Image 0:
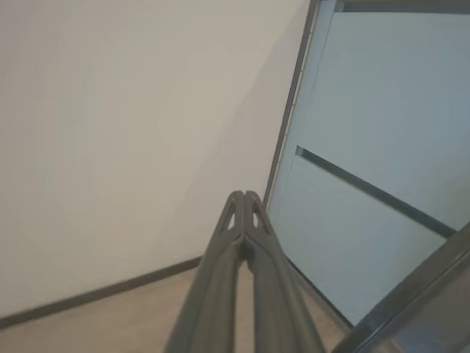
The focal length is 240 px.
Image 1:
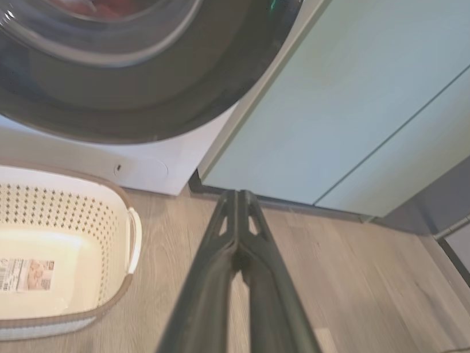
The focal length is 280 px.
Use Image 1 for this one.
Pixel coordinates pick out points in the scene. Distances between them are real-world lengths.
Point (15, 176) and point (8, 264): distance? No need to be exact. 16 centimeters
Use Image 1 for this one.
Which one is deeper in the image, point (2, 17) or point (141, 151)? point (141, 151)
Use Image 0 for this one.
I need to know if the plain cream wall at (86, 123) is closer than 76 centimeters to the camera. yep
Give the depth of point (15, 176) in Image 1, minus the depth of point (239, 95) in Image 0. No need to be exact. -23 centimeters
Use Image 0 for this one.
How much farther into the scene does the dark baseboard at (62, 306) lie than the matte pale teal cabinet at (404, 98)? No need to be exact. 26 centimeters
